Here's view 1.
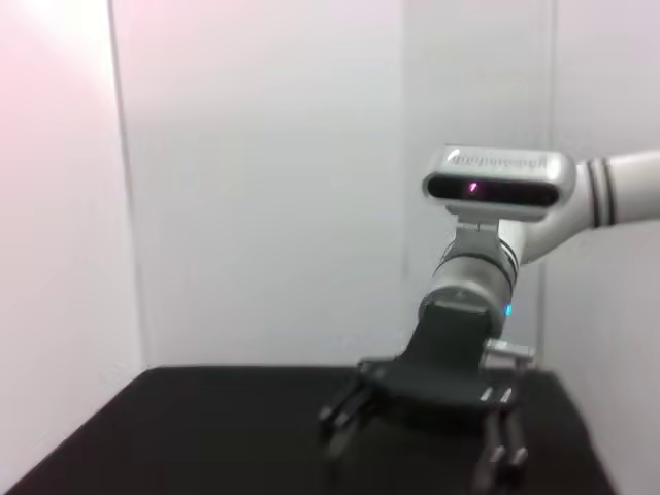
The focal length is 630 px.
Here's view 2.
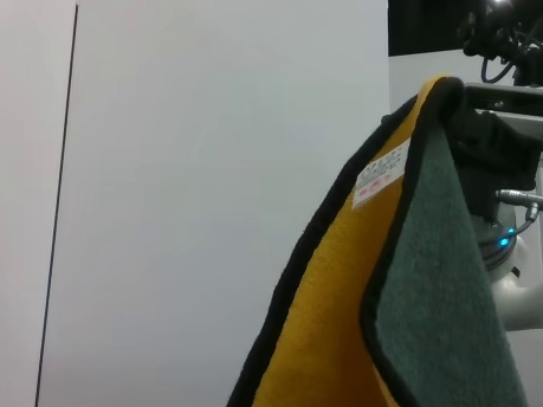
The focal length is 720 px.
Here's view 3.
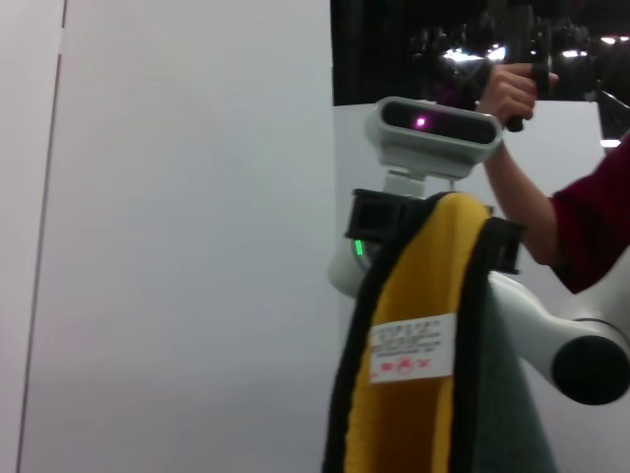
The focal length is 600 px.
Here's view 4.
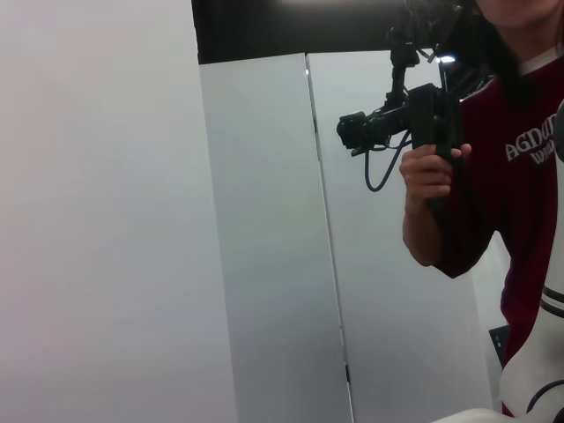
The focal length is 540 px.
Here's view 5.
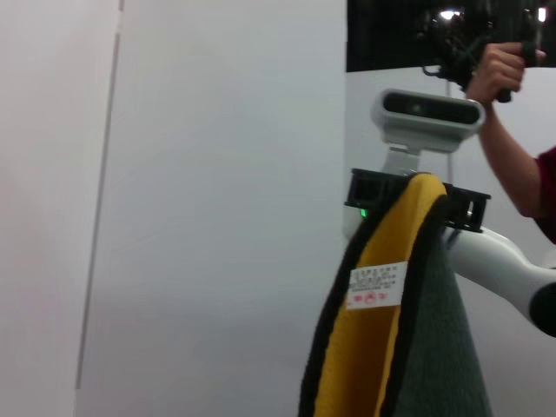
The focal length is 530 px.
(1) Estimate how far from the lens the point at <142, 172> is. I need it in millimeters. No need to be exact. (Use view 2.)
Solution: 884 millimetres
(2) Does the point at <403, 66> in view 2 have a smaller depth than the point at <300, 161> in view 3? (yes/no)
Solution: no
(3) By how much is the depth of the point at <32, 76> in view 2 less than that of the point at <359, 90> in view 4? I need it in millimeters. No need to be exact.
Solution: 696 millimetres
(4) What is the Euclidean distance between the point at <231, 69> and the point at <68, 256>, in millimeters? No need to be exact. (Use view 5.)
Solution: 411 millimetres
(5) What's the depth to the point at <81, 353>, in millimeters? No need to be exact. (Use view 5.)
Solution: 813 millimetres
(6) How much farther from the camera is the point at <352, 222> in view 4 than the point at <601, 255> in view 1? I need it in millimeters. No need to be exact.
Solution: 341 millimetres
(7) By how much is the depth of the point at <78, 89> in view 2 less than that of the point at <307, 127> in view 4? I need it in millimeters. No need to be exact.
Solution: 568 millimetres
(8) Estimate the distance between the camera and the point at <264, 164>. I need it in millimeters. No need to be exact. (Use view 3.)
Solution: 863 millimetres
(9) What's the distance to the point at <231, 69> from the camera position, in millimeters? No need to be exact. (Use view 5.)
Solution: 921 millimetres
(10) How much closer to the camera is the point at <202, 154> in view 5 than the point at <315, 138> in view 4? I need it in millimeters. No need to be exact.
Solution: 600 millimetres
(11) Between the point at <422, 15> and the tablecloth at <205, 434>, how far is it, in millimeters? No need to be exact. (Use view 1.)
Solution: 605 millimetres
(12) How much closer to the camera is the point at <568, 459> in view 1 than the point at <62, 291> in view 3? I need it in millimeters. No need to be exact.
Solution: 165 millimetres
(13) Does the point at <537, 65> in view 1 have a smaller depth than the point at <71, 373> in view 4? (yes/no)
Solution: no
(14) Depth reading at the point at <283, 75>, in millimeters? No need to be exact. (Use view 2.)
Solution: 908 millimetres
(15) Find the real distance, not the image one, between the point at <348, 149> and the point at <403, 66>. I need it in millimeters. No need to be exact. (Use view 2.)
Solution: 760 millimetres
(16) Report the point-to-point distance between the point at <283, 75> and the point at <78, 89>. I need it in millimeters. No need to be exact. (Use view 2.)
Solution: 259 millimetres
